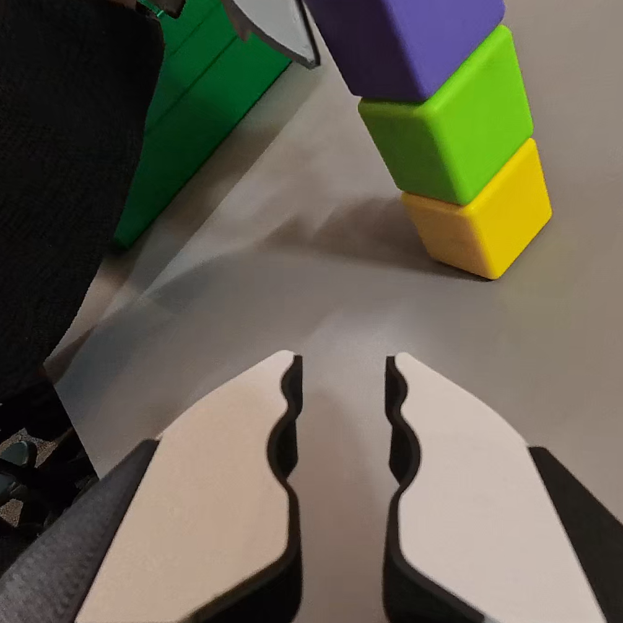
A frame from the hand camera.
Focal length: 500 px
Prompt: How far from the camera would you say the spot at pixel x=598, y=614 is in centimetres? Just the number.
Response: 5.8

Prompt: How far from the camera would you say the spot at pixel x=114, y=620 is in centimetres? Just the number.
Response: 6.0

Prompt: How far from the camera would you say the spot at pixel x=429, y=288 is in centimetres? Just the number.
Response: 23.7

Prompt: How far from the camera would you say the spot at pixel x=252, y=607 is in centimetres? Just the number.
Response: 6.4

